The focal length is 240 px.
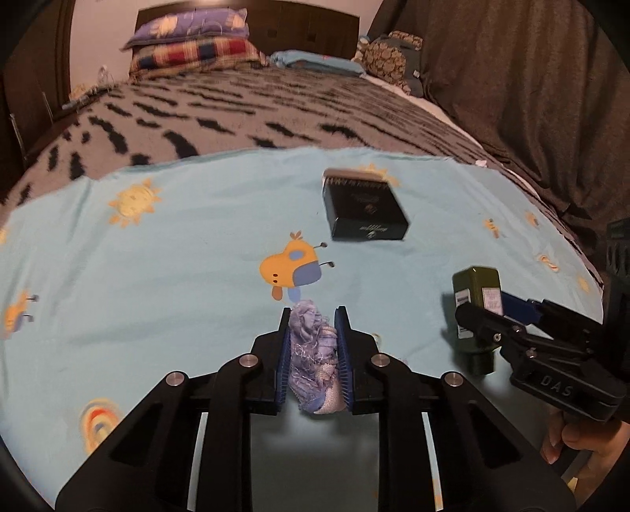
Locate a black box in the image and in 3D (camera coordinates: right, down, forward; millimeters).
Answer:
(364, 211), at (44, -38, 211)

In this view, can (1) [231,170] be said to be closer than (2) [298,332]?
No

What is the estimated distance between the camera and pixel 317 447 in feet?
0.34

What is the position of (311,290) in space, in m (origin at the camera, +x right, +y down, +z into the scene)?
(-0.003, 0.026, 0.174)

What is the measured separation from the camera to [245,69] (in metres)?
0.84

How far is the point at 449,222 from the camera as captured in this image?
0.26m

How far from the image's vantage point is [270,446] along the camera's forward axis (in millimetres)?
100

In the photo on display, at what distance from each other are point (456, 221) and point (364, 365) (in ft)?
0.85

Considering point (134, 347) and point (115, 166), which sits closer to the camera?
point (134, 347)

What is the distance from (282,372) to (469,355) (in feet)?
0.51

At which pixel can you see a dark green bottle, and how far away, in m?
[478,300], 0.140 m

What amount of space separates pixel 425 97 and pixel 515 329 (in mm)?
1505

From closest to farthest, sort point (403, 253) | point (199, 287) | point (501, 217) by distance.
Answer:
point (199, 287)
point (403, 253)
point (501, 217)

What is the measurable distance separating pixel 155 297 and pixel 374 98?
3.196 feet

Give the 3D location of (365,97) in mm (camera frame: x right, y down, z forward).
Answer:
(186, -580, 749)

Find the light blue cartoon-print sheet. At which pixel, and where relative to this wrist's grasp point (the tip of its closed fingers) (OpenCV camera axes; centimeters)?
[158, 276], offset (-11.7, -1.8, 2.3)

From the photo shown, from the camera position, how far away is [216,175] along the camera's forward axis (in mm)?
244

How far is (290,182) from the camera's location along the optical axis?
254mm

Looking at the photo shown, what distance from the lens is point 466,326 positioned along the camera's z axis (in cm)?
13.8

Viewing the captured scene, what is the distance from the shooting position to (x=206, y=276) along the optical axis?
0.536 feet
